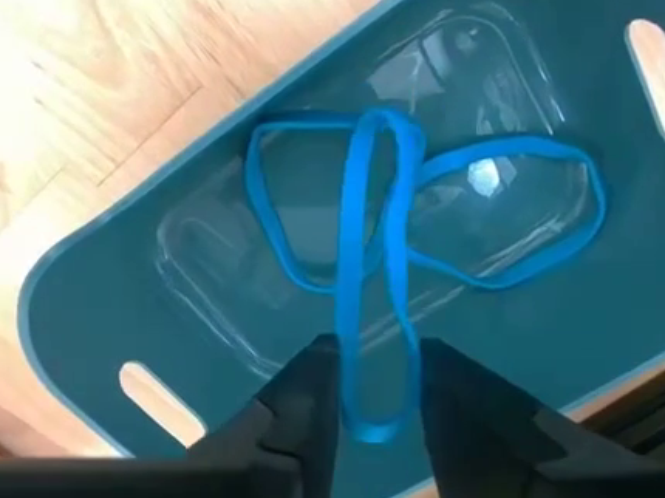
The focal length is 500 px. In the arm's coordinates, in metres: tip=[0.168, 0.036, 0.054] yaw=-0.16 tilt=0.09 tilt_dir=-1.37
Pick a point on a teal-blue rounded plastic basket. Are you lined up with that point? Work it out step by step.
Teal-blue rounded plastic basket: pixel (85, 282)
Where the gripper would land: (364, 249)
Gap right in the image: about -0.071 m
Gap up in the image: about 0.009 m (as if seen from straight overhead; perspective puts the point's pixel below the landing spot)
Image right, in the arm's axes = (cos(yaw), sin(yaw)) = (cos(-0.16), sin(-0.16)) = (0.987, -0.159)
Image up, in the arm's axes = (-sin(yaw), cos(yaw)) = (0.159, 0.987)
Move = gap right * image right + gap up * image up = -0.071 * (0.987, -0.159) + 0.009 * (0.159, 0.987) = (-0.069, 0.020) m
Target = tip + move = (0.168, 0.036) + (-0.069, 0.020) = (0.099, 0.056) m
Distance to move = sqrt((-0.069)^2 + 0.020^2) = 0.072 m
Lined up (within 0.02 m)? 0.072 >= 0.02, so no
